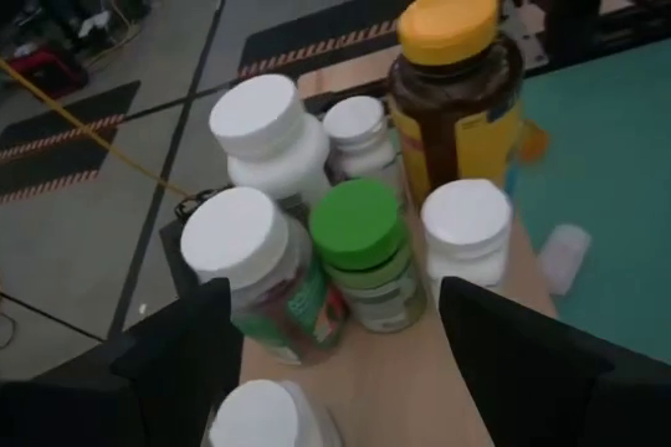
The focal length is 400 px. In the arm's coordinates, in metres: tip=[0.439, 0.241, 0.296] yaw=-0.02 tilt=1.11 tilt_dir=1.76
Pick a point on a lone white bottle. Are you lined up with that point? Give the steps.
Lone white bottle: at (261, 416)
Going straight down, the gripper lands at: (427, 433)
Gap right in the image ~ -0.056 m
Gap up in the image ~ -0.007 m (measured parallel to the ground, though from here the point appears above the landing spot)
Image right, in the arm's axes = (cos(yaw), sin(yaw)) = (cos(-0.02), sin(-0.02)) = (1.000, -0.020)
Image up, in the arm's axes = (-sin(yaw), cos(yaw)) = (0.020, 1.000)
Move = gap right * image right + gap up * image up = -0.056 * (1.000, -0.020) + (-0.007) * (0.020, 1.000) = (-0.056, -0.006) m
New position = tip + move = (0.439, 0.241) + (-0.056, -0.006) = (0.383, 0.235) m
Distance to move = sqrt((-0.056)**2 + (-0.006)**2) = 0.056 m
Lined up (within 0.02 m)? 0.056 >= 0.02, so no
